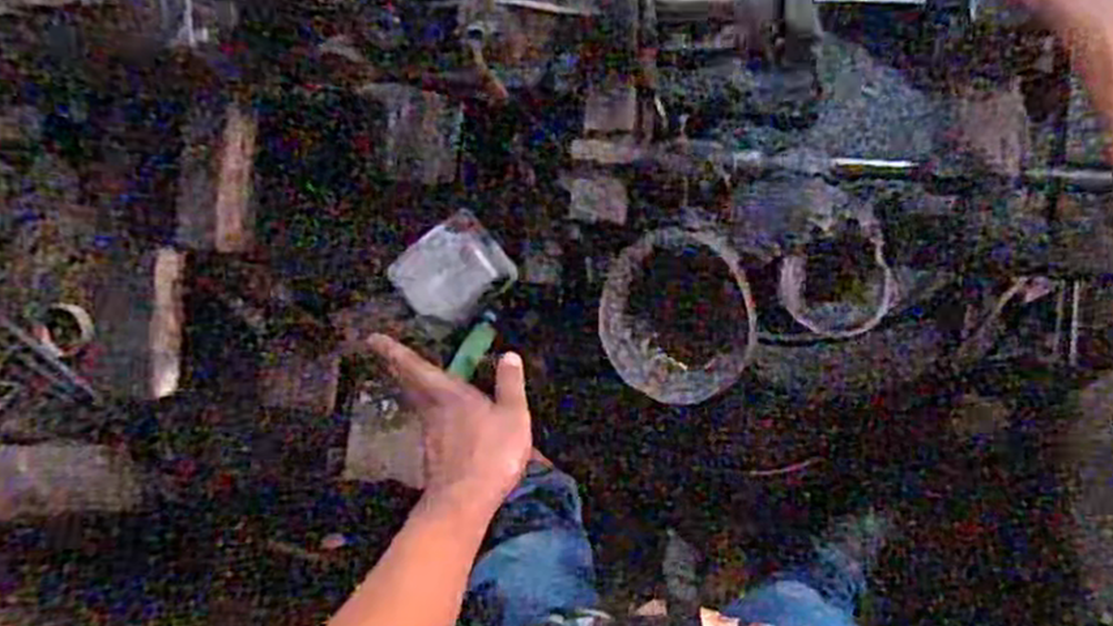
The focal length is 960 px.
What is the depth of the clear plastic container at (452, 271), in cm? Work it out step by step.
Edges: (412, 314), (492, 236)
Physical span: about 8.8 cm
Span in pixels = sqrt((492 - 412)^2 + (314 - 236)^2) = 112 px
Distance = focal length * physical span / span in pixels = 960 * 8.8 / 112 = 75.4 cm
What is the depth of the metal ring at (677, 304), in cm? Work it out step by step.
Edges: (678, 223), (678, 410)
Physical span: about 14.0 cm
Span in pixels = 410 - 223 = 187 px
Distance = focal length * physical span / span in pixels = 960 * 14.0 / 187 = 71.9 cm
